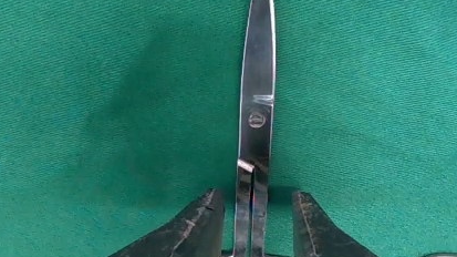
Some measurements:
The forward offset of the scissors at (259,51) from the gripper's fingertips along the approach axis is 2 cm.
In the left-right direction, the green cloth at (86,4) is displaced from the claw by 5 cm to the left.
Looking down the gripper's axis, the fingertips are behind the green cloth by 3 cm.
